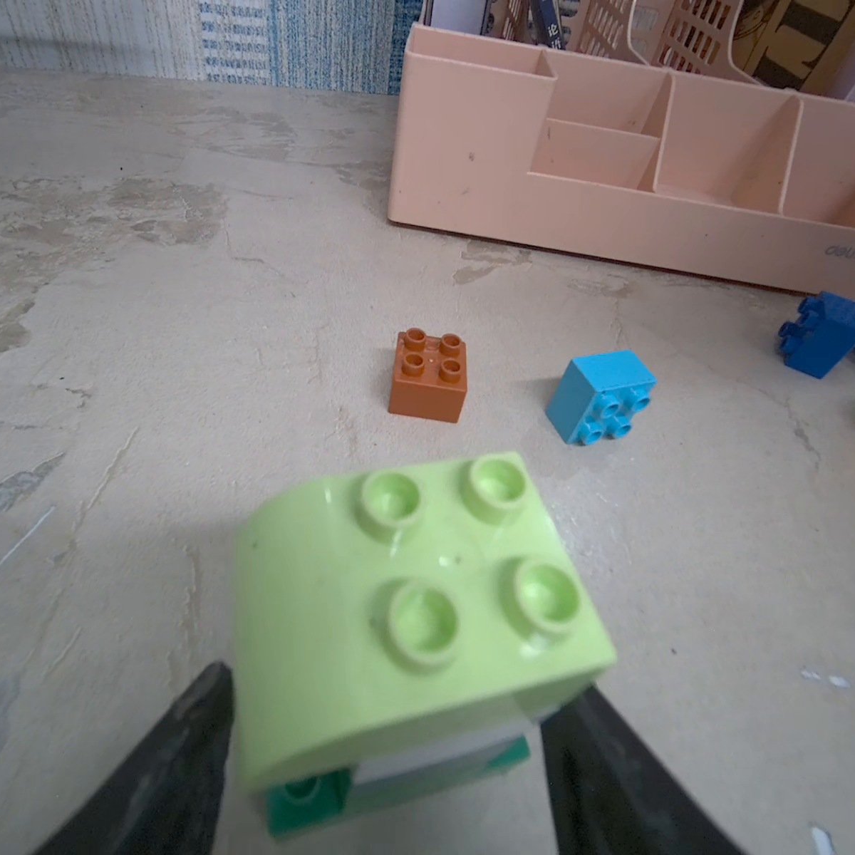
<question>Disregarding distance from the camera, which is smaller: the pink plastic organizer at (623, 221) or the brown brick at (428, 375)?
[1] the pink plastic organizer
[2] the brown brick</question>
<answer>[2]</answer>
<question>Along the camera's depth axis, is the pink plastic organizer at (623, 221) closer or farther than the brown brick at (428, 375)?
[1] farther
[2] closer</question>
<answer>[1]</answer>
<question>Imagine someone sliding the brown brick at (428, 375) over to the light blue brick at (600, 395). Right or left, in the image?
[1] right
[2] left</question>
<answer>[1]</answer>
<question>I'm curious, is the light blue brick at (600, 395) narrower than 0.022 metres?
[1] No
[2] Yes</question>
<answer>[1]</answer>
<question>So to get the pink plastic organizer at (623, 221) to the light blue brick at (600, 395), are we moving it closer to the camera or farther from the camera?
[1] closer
[2] farther</question>
<answer>[1]</answer>
<question>Starting from the pink plastic organizer at (623, 221), which way in the image do you go to reach the brown brick at (428, 375): up or down?
[1] up
[2] down</question>
<answer>[2]</answer>
